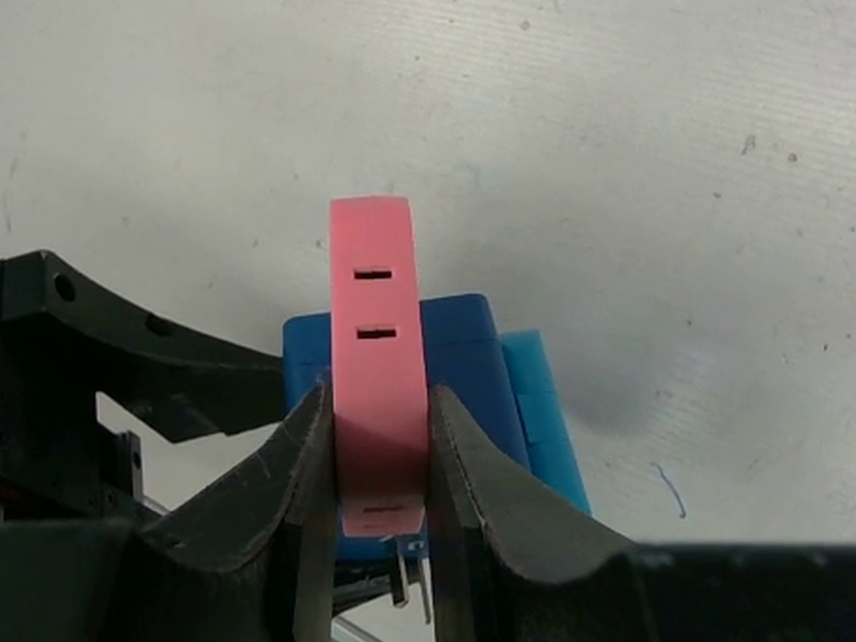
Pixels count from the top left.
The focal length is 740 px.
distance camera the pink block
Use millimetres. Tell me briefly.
Close to 129 millimetres.

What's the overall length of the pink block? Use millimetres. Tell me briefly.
close to 67 millimetres

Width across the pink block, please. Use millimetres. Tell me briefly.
16 millimetres or so.

